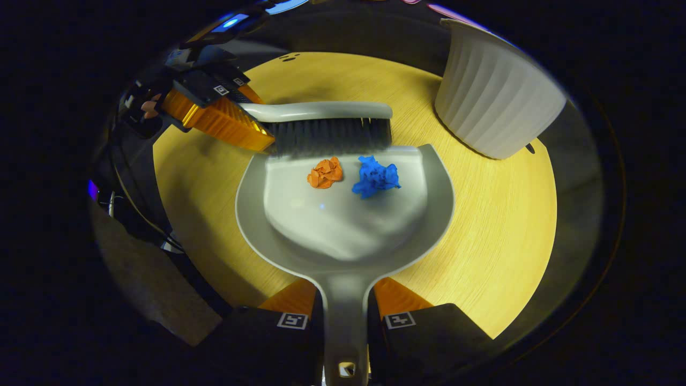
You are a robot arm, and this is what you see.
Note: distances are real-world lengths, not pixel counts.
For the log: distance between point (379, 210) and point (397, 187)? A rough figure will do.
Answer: ~36 mm
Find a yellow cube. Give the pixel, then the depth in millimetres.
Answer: can't see any yellow cube
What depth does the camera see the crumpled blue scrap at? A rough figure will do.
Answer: ~179 mm
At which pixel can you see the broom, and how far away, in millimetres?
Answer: (321, 126), 164 mm
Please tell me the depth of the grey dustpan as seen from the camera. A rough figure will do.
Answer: ~177 mm
